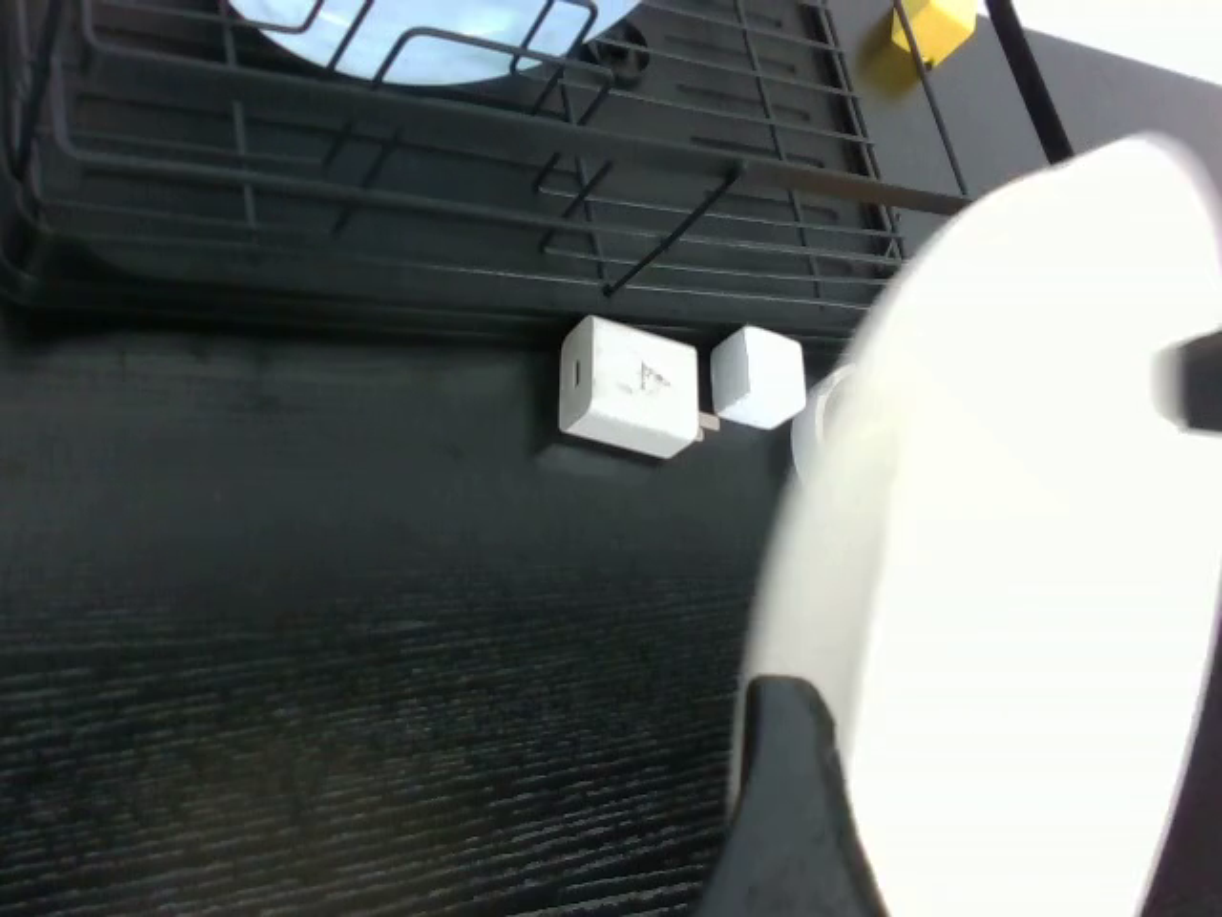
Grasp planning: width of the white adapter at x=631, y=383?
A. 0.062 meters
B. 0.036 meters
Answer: A
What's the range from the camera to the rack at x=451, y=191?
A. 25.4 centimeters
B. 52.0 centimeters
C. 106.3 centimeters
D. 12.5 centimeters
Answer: B
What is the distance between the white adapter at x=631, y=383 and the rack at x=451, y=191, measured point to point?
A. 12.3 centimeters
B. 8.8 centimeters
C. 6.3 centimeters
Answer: A
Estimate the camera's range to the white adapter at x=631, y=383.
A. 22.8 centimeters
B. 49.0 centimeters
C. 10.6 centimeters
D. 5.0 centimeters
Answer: B
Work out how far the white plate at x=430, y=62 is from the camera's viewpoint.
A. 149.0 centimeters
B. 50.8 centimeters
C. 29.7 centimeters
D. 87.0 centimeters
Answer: B
